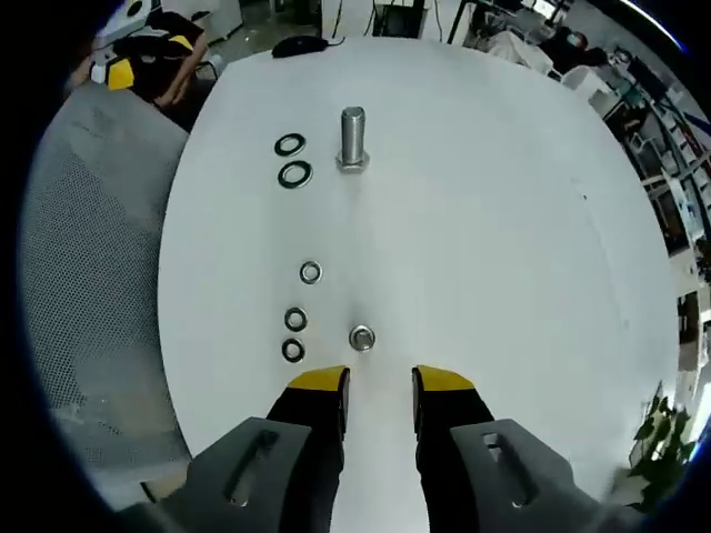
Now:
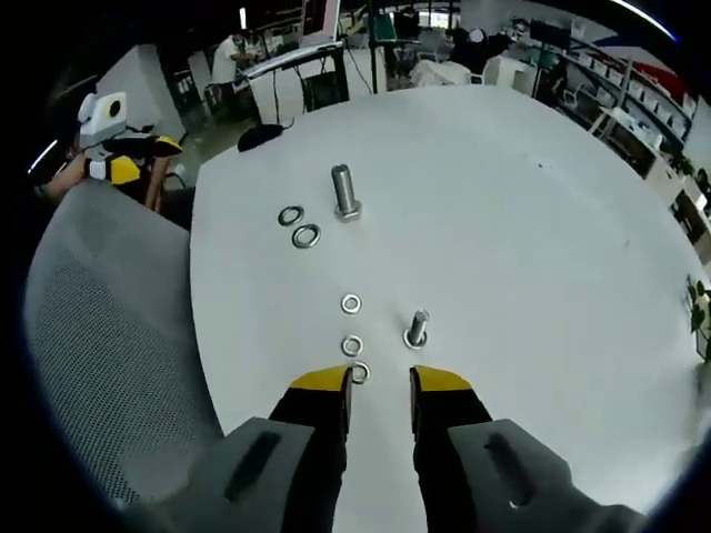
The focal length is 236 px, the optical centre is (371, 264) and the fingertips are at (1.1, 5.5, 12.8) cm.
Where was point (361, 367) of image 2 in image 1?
[297, 344]
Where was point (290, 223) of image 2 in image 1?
[286, 154]
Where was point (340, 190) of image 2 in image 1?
[347, 136]
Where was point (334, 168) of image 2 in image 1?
[348, 109]
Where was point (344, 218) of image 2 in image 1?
[345, 168]
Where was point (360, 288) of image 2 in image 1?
[331, 256]
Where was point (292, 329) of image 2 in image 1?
[246, 278]
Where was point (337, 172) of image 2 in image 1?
[349, 115]
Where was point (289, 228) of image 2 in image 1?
[283, 159]
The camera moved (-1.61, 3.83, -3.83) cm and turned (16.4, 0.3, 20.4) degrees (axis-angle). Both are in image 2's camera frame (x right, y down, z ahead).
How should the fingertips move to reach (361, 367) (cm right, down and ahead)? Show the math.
Match in image 1: (297, 344)
Lens distortion: small
Without the rotation = (297, 344) rotated by (-16.4, -0.3, -20.4) degrees = (334, 456)
Parallax in y = 456 - 367 = 89 px
Pixels from centre = 456 - 264 = 192 px
Depth = (focal length · move down - pixels from centre · move ahead) / parallax = (236 · 3.83 - 192 · (-3.83)) / 89 = (903.88 - (-735.36)) / 89 = 1639.24 / 89 = 18.4 cm
Right of the camera ≈ -0.9 cm
Down from the camera ≈ 8.6 cm
From the fingertips = (right, down, depth) - fingertips = (-0.9, 8.6, 18.4) - (1.1, 5.5, 12.8) = (-2.0, 3.1, 5.6) cm
Between the fingers? no
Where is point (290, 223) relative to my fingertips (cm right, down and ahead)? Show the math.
Match in image 1: (286, 154)
Lens distortion: too large to triangulate
Depth ≈ 28.2 cm
Right of the camera ≈ -10.3 cm
Down from the camera ≈ -5.1 cm
From the fingertips = (right, down, depth) - fingertips = (-10.3, -5.1, 28.2) - (1.1, 5.5, 12.8) = (-11.4, -10.6, 15.4) cm
Between the fingers? no
